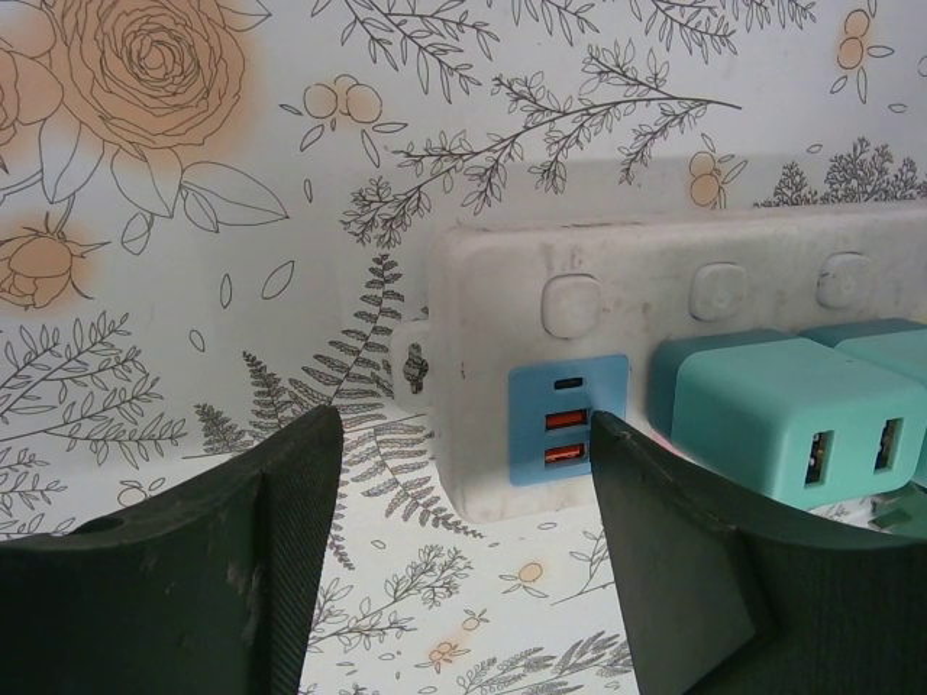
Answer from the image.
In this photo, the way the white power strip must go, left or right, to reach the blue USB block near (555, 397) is left.
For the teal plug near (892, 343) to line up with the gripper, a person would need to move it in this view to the left.
